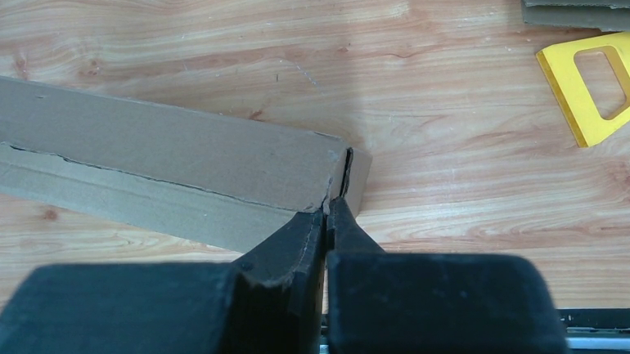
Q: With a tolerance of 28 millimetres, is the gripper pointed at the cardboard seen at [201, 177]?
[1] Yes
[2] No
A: [2] No
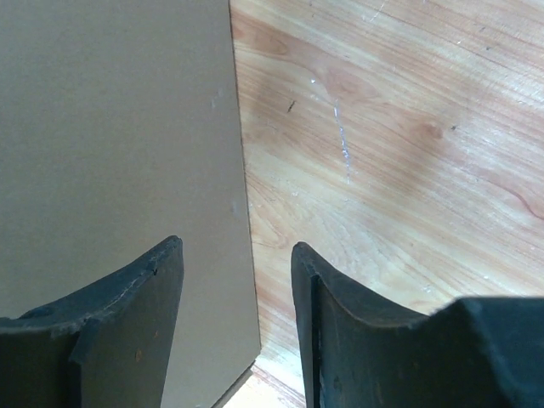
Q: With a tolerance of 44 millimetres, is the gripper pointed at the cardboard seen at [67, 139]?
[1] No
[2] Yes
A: [1] No
